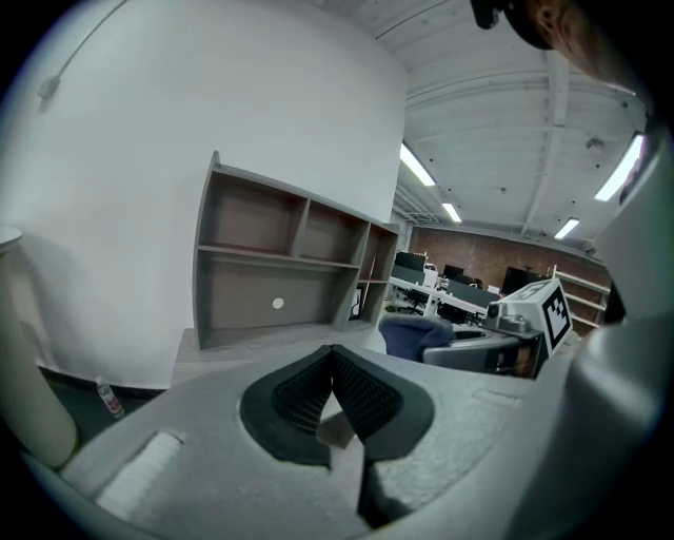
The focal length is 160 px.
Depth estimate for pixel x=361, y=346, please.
0.69m
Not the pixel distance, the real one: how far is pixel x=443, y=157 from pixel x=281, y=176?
3.02m
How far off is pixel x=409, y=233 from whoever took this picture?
4.92m
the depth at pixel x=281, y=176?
0.57m
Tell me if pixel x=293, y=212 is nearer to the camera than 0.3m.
No
